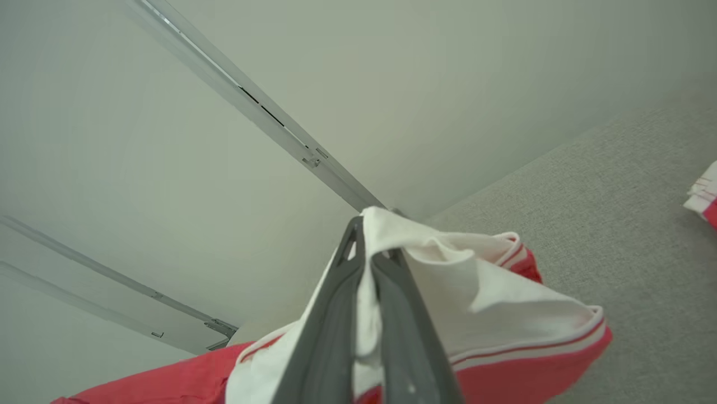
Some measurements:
From the camera, how far is the surface at column 469, row 184?
Options: 0.37 m | 0.72 m | 0.19 m
=> 0.72 m
Is the surface at column 594, row 109 less than 0.38 m from the camera?
Options: Yes | No
=> No
Can you estimate how far the surface at column 363, row 46 is from the surface at column 469, row 184?
Options: 0.42 m | 0.67 m
=> 0.42 m
Work out how far the surface at column 115, row 207 is from the camera's viewpoint.
Options: 0.24 m | 0.54 m | 0.80 m | 0.36 m
=> 0.80 m
Could you estimate how far the surface at column 91, row 122 is from the camera?
Options: 1.48 m | 0.97 m | 0.63 m
=> 0.63 m
Between the surface at column 612, row 316 and the surface at column 639, row 157, what's closest to the camera?
Options: the surface at column 612, row 316 | the surface at column 639, row 157
=> the surface at column 612, row 316
